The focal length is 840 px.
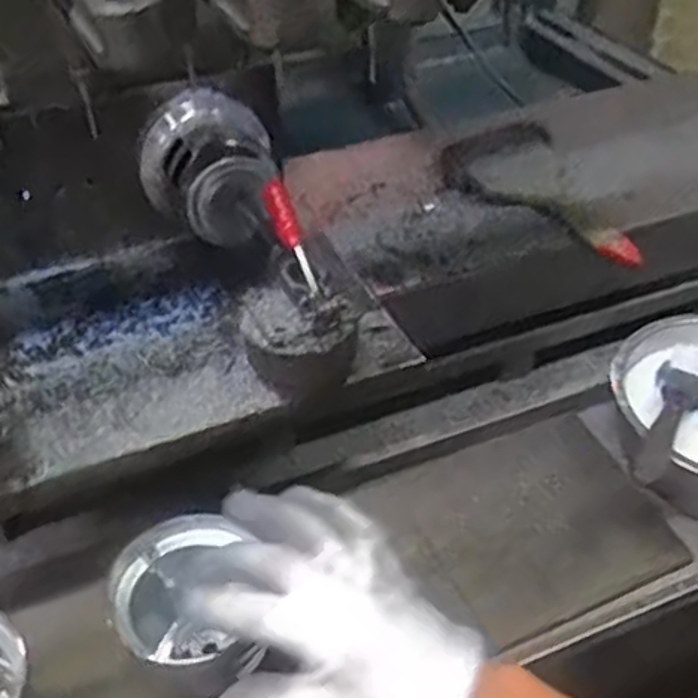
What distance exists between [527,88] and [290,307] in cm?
104.3

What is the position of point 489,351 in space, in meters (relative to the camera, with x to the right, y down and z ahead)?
(0.128, 0.003, 0.762)

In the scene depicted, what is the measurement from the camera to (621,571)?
55.3 cm

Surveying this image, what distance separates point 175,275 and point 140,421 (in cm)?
14.6

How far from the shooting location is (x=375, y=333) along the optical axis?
53.6 centimetres

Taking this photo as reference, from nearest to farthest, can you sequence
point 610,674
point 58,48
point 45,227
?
point 58,48 → point 45,227 → point 610,674

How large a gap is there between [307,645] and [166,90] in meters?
0.371

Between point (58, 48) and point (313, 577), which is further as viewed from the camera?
point (58, 48)

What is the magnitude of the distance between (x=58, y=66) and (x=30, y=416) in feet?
0.701

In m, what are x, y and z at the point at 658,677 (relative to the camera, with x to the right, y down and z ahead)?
(0.483, 0.513, 1.267)

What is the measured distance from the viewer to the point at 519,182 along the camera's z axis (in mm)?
754

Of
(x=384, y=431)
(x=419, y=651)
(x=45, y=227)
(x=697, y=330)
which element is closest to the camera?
(x=419, y=651)

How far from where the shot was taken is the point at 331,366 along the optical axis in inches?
20.05

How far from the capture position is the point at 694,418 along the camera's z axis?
590 mm

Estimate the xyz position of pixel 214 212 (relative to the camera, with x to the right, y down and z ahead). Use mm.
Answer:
(-87, -86, 547)

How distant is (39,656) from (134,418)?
7.19 inches

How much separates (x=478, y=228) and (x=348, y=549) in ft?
1.212

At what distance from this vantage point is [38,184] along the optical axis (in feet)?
1.846

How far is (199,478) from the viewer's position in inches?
27.04

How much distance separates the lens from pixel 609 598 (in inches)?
20.94

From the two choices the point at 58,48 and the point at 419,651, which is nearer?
the point at 419,651

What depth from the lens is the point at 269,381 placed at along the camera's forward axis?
49.6 cm
